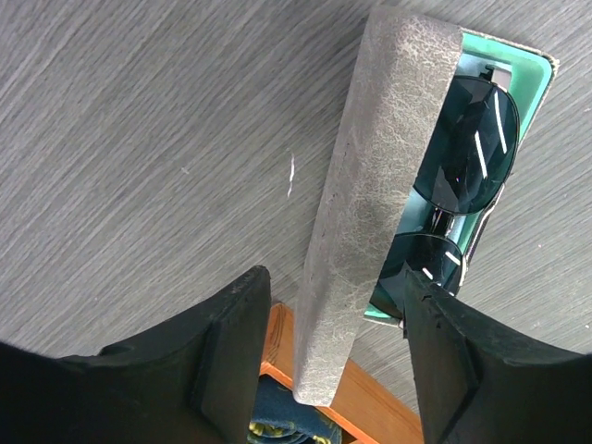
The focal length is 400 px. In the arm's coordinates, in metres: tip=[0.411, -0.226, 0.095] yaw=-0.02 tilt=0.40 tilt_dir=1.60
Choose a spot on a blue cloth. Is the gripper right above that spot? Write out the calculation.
Blue cloth: pixel (289, 423)
Where the gripper would land: (335, 272)
Error right in the picture ≈ -0.026 m
Error up in the picture ≈ -0.109 m
Picture right, in the arm's axes = (cos(yaw), sin(yaw)) = (cos(-0.02), sin(-0.02)) = (1.000, -0.020)
Picture up, in the arm's axes = (-sin(yaw), cos(yaw)) = (0.020, 1.000)
Move = error right × picture right + error up × picture up = -0.026 × (1.000, -0.020) + (-0.109) × (0.020, 1.000) = (-0.028, -0.108) m
Target = tip + move = (0.411, -0.226) + (-0.028, -0.108) = (0.383, -0.334) m
Length of the move = √((-0.028)² + (-0.108)²) = 0.112 m
Lined up (within 0.02 m)? 0.112 ≥ 0.02, so no
